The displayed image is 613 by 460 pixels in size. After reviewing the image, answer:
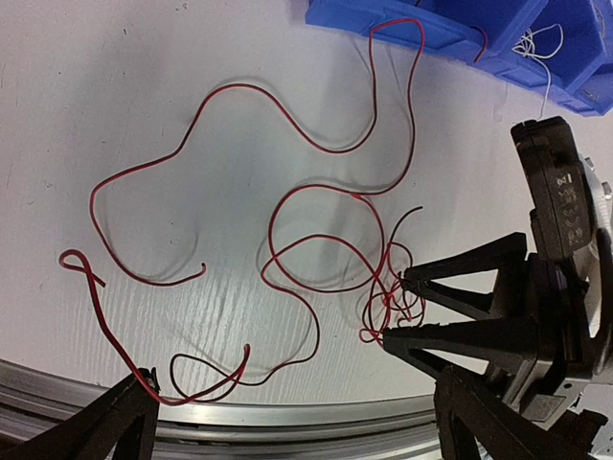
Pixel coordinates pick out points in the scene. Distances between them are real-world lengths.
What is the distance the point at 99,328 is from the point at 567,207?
253 mm

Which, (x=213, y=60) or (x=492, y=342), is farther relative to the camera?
(x=213, y=60)

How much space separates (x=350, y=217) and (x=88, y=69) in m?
0.204

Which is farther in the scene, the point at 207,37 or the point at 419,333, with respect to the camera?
the point at 207,37

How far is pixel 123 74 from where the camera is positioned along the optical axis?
0.549 feet

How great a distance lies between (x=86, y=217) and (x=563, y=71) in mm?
453

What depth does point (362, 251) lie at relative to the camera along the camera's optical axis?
0.238m

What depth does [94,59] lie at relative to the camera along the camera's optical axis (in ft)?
0.522

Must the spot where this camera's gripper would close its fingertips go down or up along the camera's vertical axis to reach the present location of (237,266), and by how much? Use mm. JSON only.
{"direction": "up", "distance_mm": 26}

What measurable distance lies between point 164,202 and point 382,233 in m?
0.157

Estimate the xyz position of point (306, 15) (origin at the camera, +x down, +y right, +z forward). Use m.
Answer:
(-0.132, 0.006, 0.177)

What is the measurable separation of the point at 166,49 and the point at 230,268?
5.81 inches

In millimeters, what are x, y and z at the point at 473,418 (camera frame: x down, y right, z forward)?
(52, 47, 68)

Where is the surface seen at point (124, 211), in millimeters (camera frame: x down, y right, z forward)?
(-8, -103, 178)

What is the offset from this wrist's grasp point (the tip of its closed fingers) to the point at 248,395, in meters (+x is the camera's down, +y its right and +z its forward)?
(0.074, -0.036, 0.125)

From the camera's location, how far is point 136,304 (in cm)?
18.5

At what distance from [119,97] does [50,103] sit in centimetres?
4.7

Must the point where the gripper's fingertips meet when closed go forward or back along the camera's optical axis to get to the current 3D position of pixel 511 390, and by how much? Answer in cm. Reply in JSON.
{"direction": "forward", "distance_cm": 2.3}

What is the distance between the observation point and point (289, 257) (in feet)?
0.716

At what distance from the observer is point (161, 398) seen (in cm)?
18.0

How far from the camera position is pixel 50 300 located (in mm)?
163

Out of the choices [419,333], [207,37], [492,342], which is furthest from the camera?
[207,37]

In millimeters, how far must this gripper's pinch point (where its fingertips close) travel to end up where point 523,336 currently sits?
100

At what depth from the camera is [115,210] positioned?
17.6 cm

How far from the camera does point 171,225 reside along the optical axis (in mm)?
189

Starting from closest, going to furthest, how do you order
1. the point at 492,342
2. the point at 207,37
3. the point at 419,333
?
the point at 492,342
the point at 419,333
the point at 207,37
